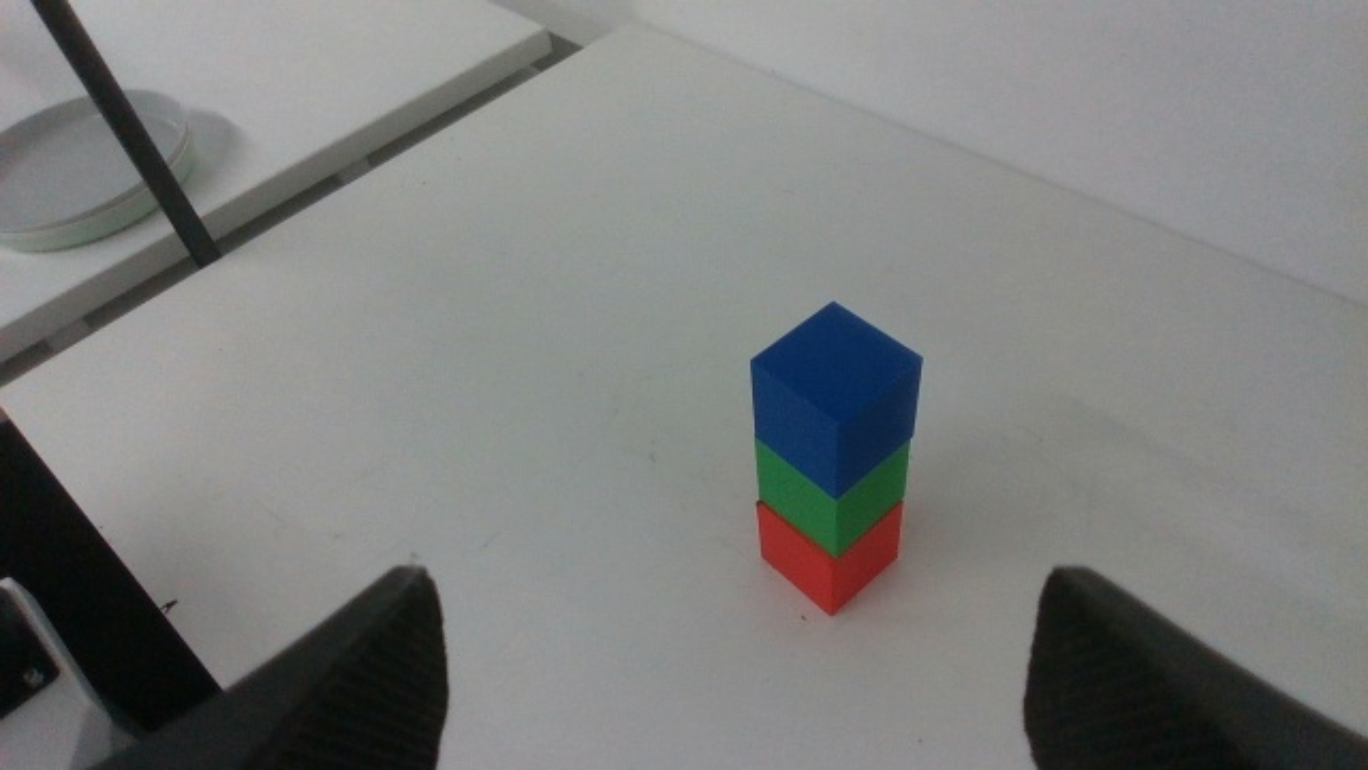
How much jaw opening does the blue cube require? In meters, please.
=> 0.071
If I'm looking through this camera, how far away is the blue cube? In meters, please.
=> 0.378
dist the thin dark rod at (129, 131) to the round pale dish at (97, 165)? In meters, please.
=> 0.174
